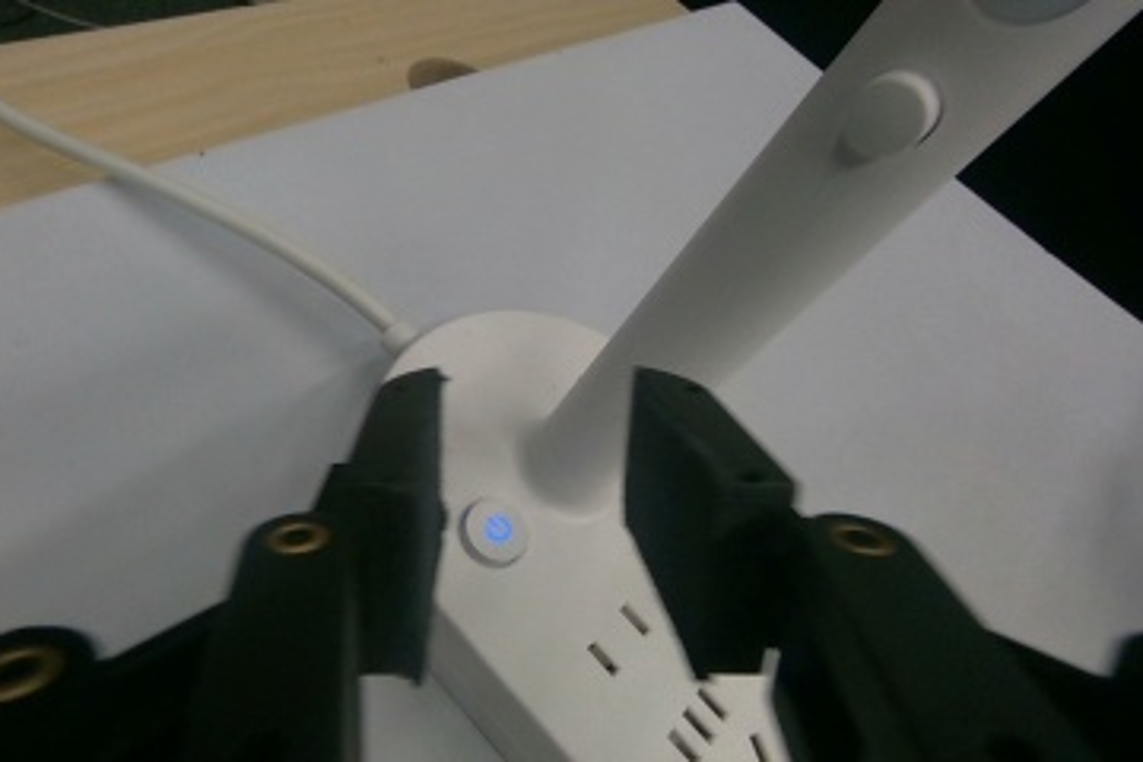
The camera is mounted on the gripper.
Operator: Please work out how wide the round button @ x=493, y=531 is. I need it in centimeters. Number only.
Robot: 1.6
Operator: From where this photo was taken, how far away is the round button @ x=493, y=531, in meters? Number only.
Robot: 0.158
